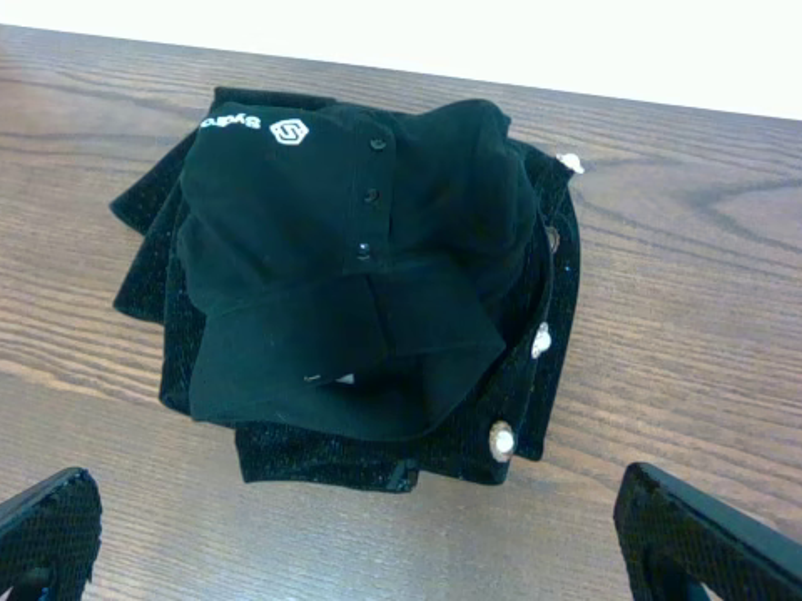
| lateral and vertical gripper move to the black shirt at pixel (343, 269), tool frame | Left 0.002m / down 0.058m. |
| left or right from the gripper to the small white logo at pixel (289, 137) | Left. |
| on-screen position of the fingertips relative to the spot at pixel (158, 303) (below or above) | Below. |
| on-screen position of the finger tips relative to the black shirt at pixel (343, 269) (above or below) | Below. |
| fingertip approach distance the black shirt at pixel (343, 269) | 0.240m. |
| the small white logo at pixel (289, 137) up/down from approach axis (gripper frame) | Up 0.013m. |
